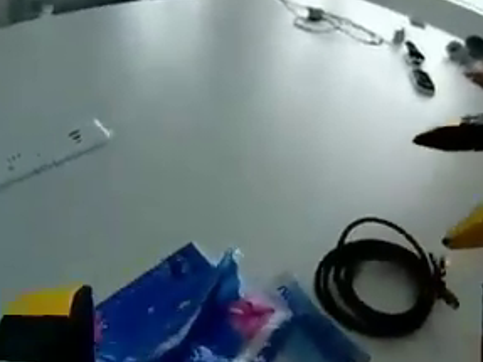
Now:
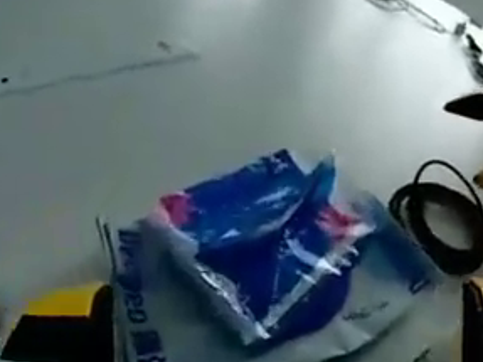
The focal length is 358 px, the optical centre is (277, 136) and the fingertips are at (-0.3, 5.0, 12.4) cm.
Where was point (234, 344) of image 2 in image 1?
out of view
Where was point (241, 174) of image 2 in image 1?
[144, 280]
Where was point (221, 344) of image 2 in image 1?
out of view
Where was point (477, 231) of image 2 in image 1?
[420, 285]
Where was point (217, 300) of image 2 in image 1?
out of view
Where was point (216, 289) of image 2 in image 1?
out of view
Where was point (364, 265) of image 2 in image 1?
[285, 354]
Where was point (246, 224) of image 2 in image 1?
[146, 345]
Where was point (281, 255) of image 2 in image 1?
out of view
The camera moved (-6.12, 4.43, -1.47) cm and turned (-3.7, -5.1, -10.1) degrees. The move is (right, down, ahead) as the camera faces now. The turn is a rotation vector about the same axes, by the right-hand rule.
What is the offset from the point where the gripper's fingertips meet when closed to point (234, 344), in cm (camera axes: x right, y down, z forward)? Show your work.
Match in image 1: out of view, so can't triangulate
Estimated depth ≈ 16.8 cm
Right of the camera ≈ -2.3 cm
Down from the camera ≈ 11.1 cm
Offset = (right, down, depth) - fingertips = (-2.3, 11.1, 16.8) - (-0.3, 5.0, 12.4) = (-2.0, 6.1, 4.4) cm
If I closed now, would that point be between the fingertips? no
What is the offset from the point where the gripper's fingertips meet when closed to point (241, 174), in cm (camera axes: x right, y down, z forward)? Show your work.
Match in image 1: (144, 280)
Lens distortion: too large to triangulate
Estimated depth ≈ 25.5 cm
Right of the camera = (x - centre x) · depth / focal length = (241 - 277) · 25.5 / 358 = -2.6 cm
Down from the camera = (y - centre y) · depth / focal length = (174 - 136) · 25.5 / 358 = 2.7 cm
Offset = (right, down, depth) - fingertips = (-2.6, 2.7, 25.5) - (-0.3, 5.0, 12.4) = (-2.3, -2.3, 13.1) cm
If I closed now, would that point be between the fingertips? no
